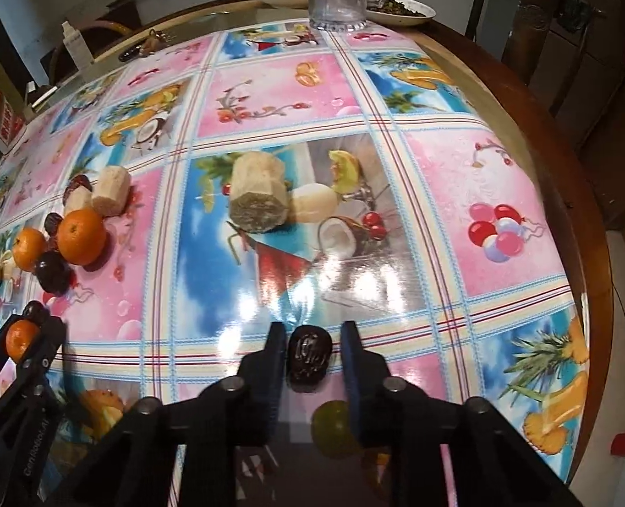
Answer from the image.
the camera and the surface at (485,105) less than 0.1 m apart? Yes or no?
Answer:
no
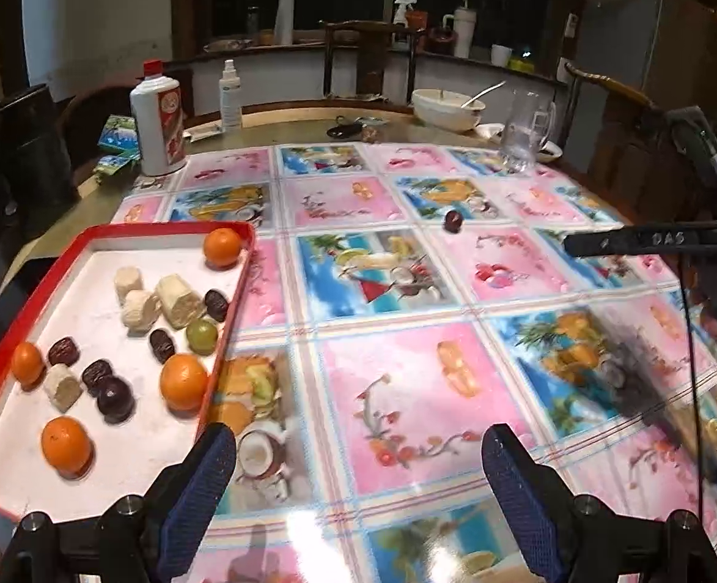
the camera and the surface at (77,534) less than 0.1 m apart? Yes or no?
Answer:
yes
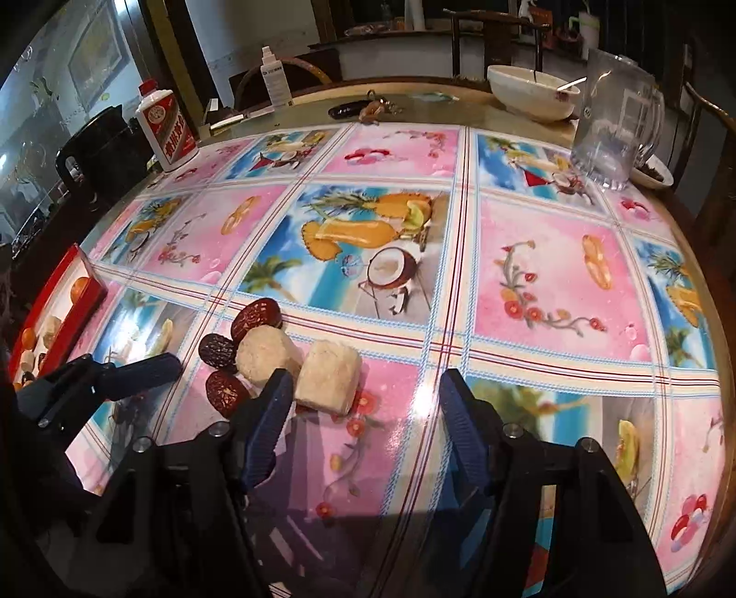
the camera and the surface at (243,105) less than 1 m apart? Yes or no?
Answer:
no
